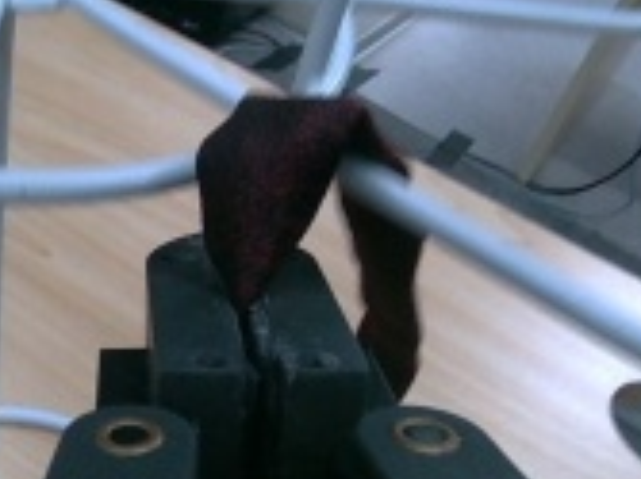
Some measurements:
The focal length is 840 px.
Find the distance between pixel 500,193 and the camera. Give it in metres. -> 1.740
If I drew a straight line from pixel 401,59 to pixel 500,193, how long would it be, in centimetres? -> 47.6
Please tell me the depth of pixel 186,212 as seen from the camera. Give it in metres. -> 0.377
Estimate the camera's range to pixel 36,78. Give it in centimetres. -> 42.1
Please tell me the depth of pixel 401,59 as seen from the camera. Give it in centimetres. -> 203.7
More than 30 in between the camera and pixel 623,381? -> No.
